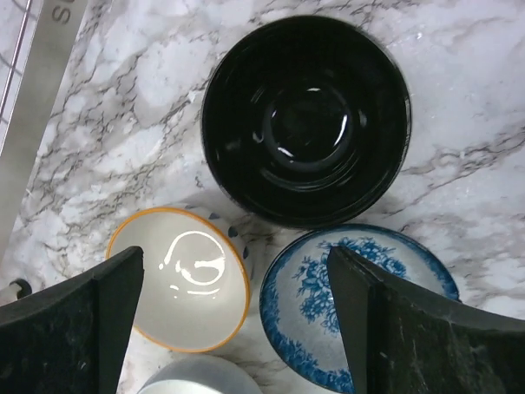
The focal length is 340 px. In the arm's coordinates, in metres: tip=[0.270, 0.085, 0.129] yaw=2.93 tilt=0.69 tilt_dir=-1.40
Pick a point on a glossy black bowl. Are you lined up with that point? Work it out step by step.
Glossy black bowl: pixel (306, 110)
Where the gripper would land if it went straight down: (267, 217)
Gap right in the image ≈ 0.015 m
Gap up in the image ≈ 0.063 m
Image right, in the arm's axes = (cos(yaw), sin(yaw)) = (cos(2.93), sin(2.93)) = (-0.978, 0.210)
Image up, in the arm's axes = (-sin(yaw), cos(yaw)) = (-0.210, -0.978)
Move = gap right · image right + gap up · image up = 0.015 · (-0.978, 0.210) + 0.063 · (-0.210, -0.978) = (-0.028, -0.058) m
New position = tip + move = (0.270, 0.085) + (-0.028, -0.058) = (0.242, 0.027) m
Distance to move = √((-0.028)² + (-0.058)²) = 0.064 m
Lined up (within 0.02 m)? 0.064 ≥ 0.02, so no
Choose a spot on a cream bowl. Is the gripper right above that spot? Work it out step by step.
Cream bowl: pixel (194, 297)
Where the gripper would land if it went straight down: (267, 217)
Gap right in the image ≈ -0.073 m
Gap up in the image ≈ -0.087 m
Image right, in the arm's axes = (cos(yaw), sin(yaw)) = (cos(2.93), sin(2.93)) = (-0.978, 0.210)
Image up, in the arm's axes = (-sin(yaw), cos(yaw)) = (-0.210, -0.978)
Move = gap right · image right + gap up · image up = -0.073 · (-0.978, 0.210) + (-0.087) · (-0.210, -0.978) = (0.090, 0.070) m
New position = tip + move = (0.270, 0.085) + (0.090, 0.070) = (0.360, 0.155) m
Distance to move = √(0.090² + 0.070²) = 0.114 m
Lined up (within 0.02 m)? 0.114 ≥ 0.02, so no
